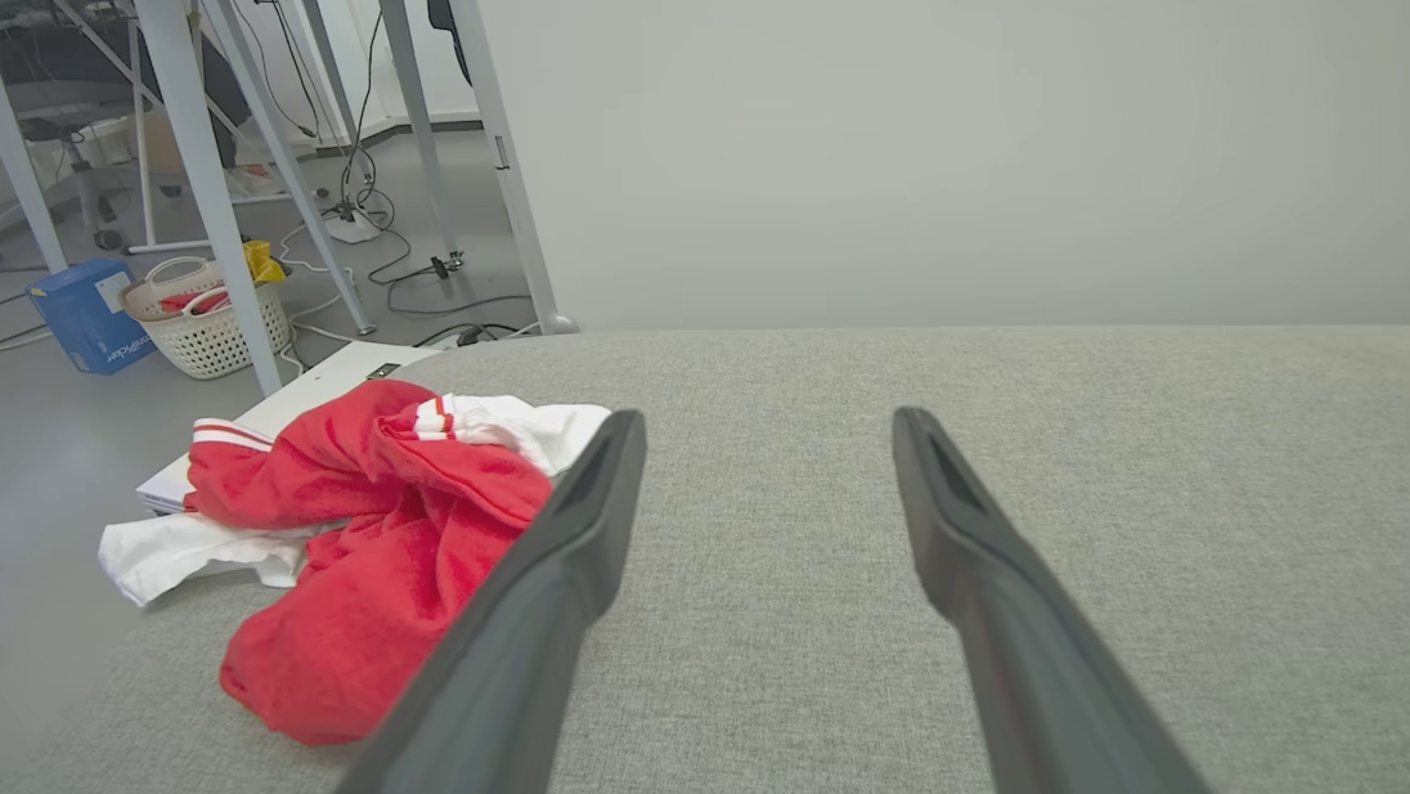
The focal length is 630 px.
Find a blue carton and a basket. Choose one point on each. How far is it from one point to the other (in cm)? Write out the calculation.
Blue carton: pixel (106, 341), depth ≈ 122.9 cm
Basket: pixel (197, 339), depth ≈ 115.1 cm
Gap in the image plane ≈ 27.4 cm
Depth gap = 122.9 − 115.1 = 7.8 cm
Straight-line distance = √(gap in the image plane² + depth gap²) = √(27.4² + 7.8²) = 28.5 cm
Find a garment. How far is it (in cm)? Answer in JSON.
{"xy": [438, 499], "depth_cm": 24.2}
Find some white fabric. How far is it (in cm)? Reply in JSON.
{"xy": [569, 422], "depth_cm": 35.1}
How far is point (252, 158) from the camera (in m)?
2.099
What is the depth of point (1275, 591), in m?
0.246
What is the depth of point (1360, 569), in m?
0.250
